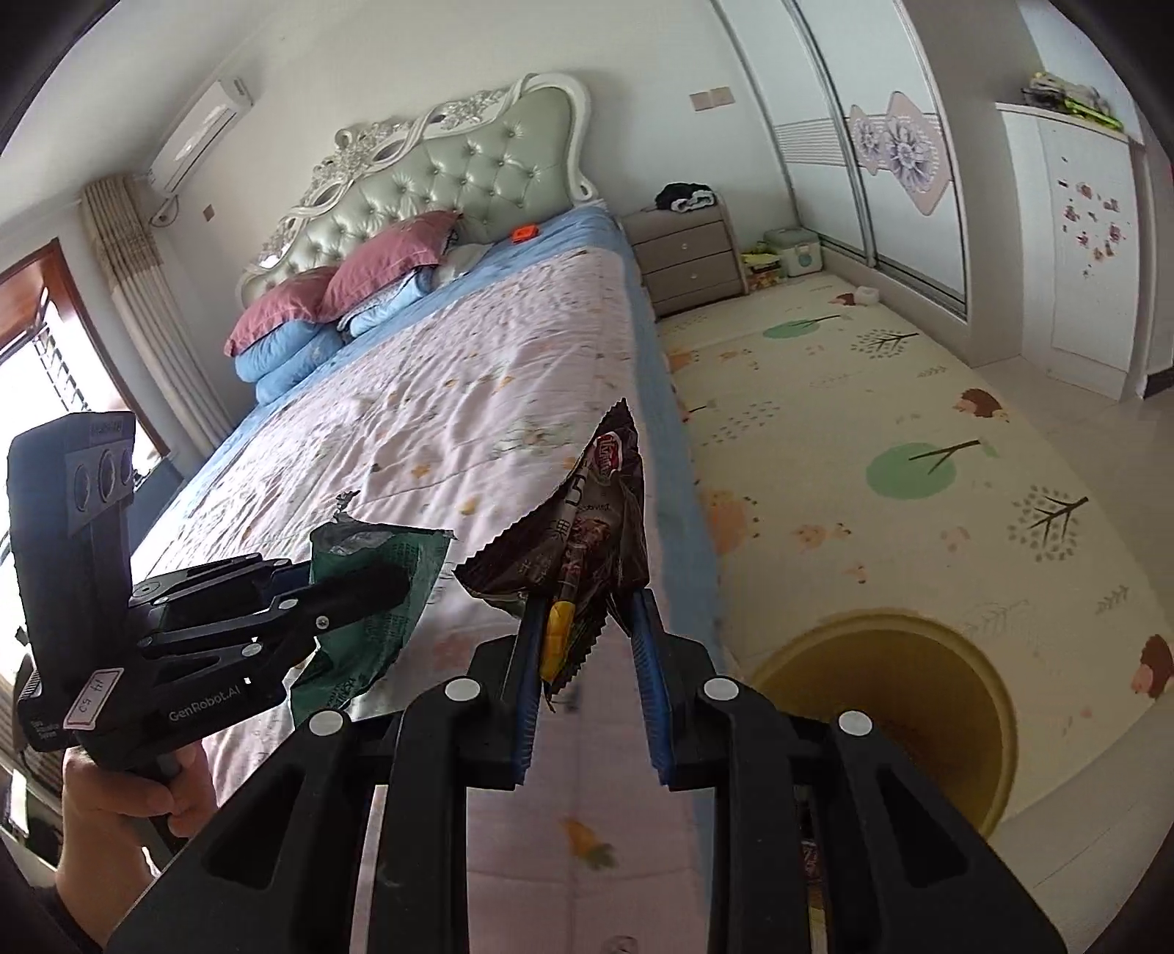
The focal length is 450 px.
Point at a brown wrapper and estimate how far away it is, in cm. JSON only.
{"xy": [595, 529], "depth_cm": 12.3}
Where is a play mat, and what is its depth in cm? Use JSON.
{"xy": [918, 456], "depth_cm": 75.2}
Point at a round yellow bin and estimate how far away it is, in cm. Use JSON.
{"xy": [946, 705], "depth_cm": 29.7}
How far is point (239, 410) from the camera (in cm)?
203.9
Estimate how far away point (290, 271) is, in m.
1.82
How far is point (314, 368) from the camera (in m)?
1.62
